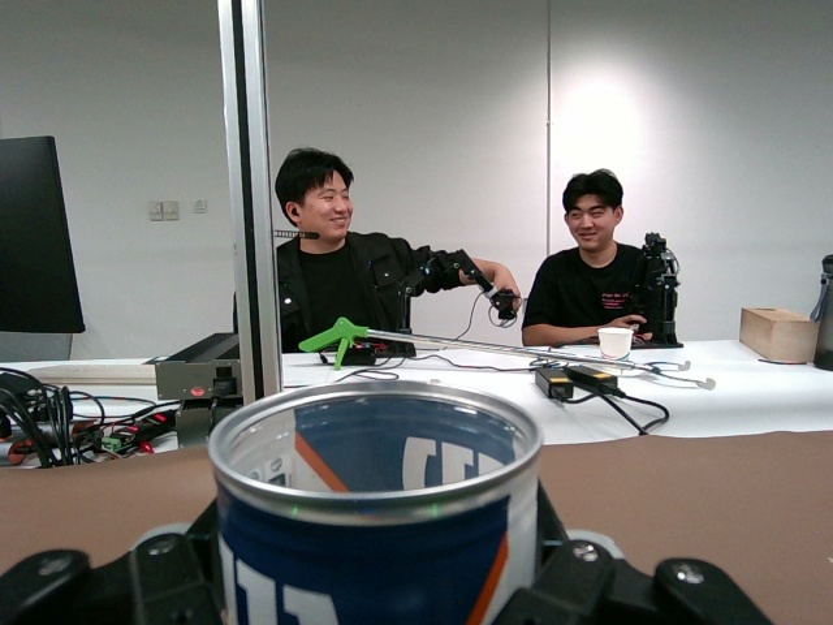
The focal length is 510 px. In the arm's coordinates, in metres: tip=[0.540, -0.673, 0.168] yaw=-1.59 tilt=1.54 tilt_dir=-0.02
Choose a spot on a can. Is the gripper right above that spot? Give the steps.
Can: at (378, 500)
Where the gripper would land: (388, 508)
Offset right in the image ~ 0.002 m
Offset up in the image ~ -0.064 m
Image right, in the arm's axes = (cos(yaw), sin(yaw)) = (cos(-1.59), sin(-1.59)) = (-0.019, -1.000)
Image up, in the arm's axes = (-sin(yaw), cos(yaw)) = (1.000, -0.019)
Move = offset right * image right + offset up * image up = 0.002 * (-0.019, -1.000) + (-0.064) * (1.000, -0.019) = (-0.064, -0.001) m
Goal = tip + move = (0.540, -0.673) + (-0.064, -0.001) = (0.476, -0.674) m
Distance to move = sqrt((-0.064)**2 + (-0.001)**2) = 0.064 m
Lined up (within 0.02 m)? 0.064 >= 0.02, so no
